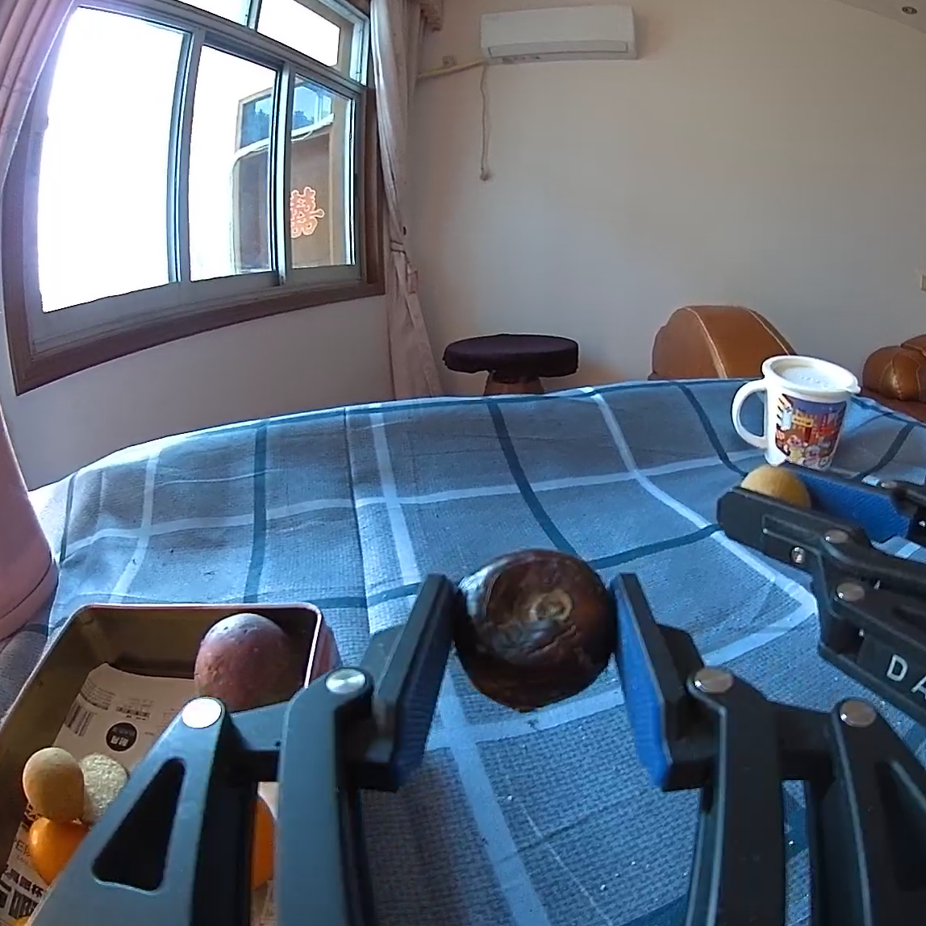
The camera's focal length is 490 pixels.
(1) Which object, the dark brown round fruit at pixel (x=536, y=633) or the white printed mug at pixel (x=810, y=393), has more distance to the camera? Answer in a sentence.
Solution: The white printed mug is more distant.
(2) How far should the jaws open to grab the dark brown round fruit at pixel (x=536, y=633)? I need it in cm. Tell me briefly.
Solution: About 3.7 centimetres, judging by the image.
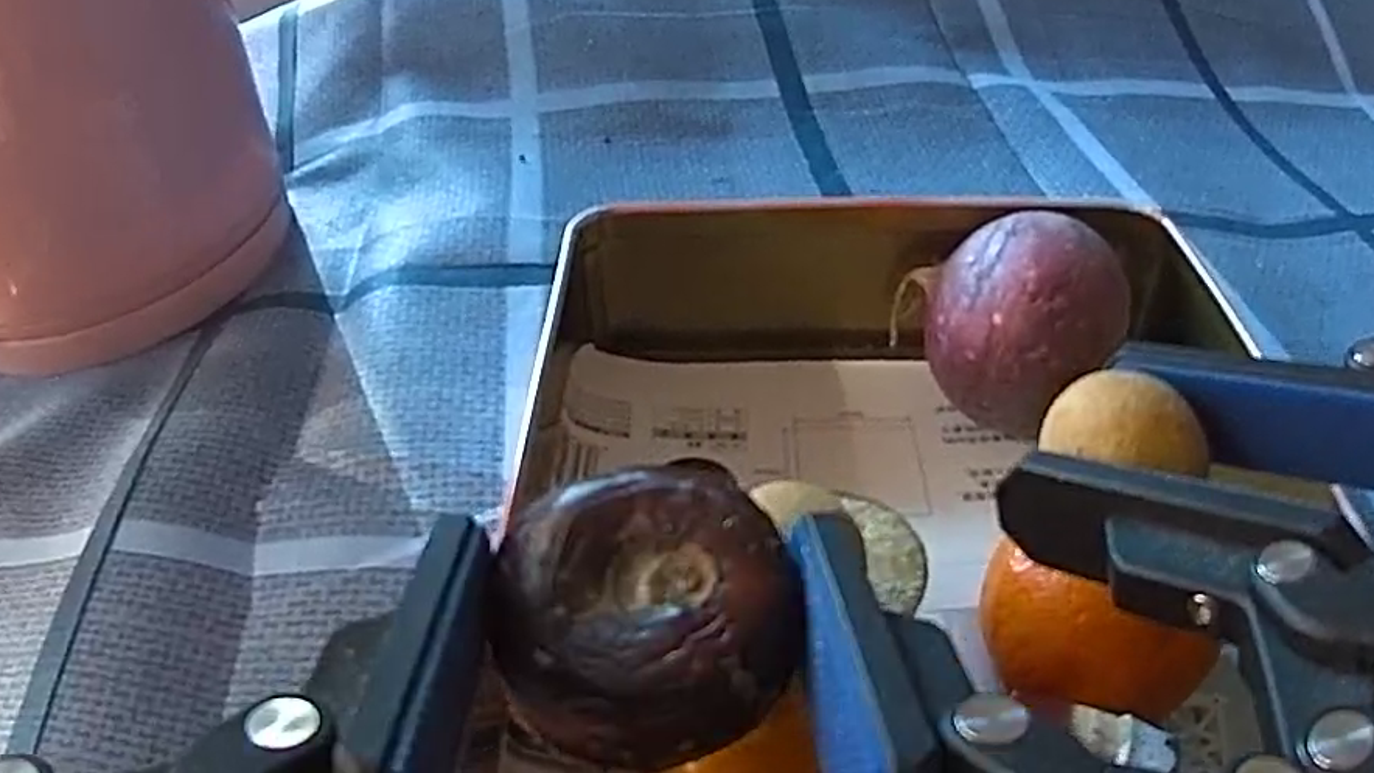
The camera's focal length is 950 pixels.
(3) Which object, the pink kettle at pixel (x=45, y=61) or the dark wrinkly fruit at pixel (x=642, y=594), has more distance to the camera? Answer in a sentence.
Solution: The pink kettle is more distant.
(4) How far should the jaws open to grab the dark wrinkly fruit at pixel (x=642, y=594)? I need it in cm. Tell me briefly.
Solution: About 3.7 centimetres, judging by the image.
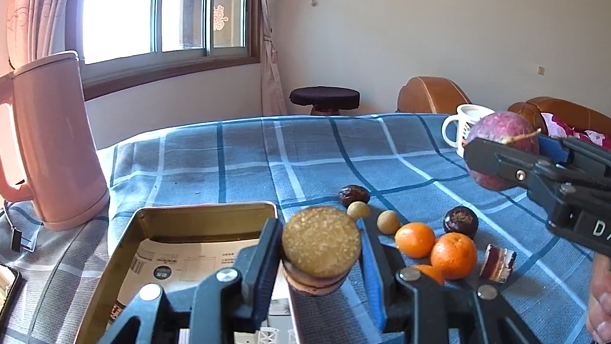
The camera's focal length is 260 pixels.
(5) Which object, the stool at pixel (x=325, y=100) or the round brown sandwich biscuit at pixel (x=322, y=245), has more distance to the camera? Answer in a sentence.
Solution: The stool is more distant.
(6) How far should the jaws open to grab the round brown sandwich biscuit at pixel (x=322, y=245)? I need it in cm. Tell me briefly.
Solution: About 3.2 centimetres, judging by the image.
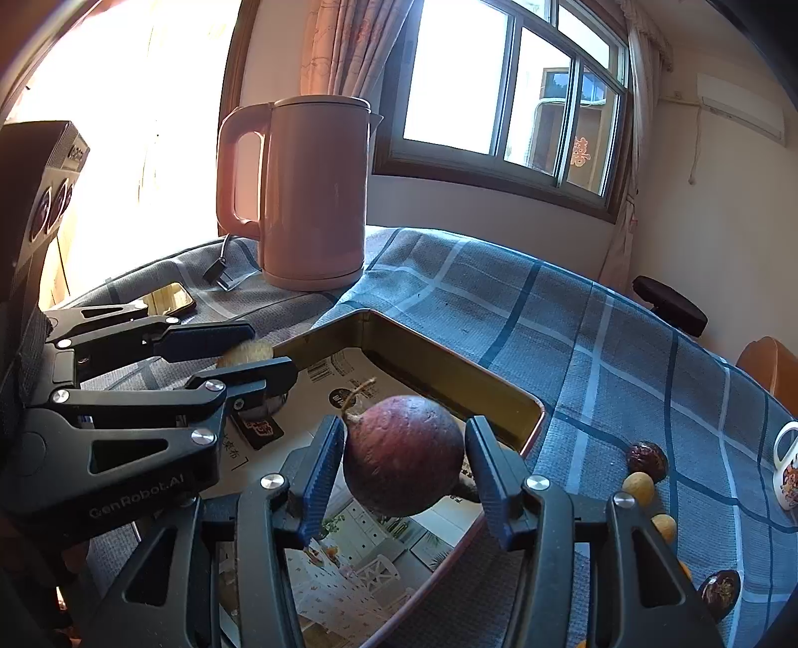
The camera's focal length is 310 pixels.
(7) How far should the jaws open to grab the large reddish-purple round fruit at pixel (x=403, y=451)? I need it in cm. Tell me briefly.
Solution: About 3.9 centimetres, judging by the image.
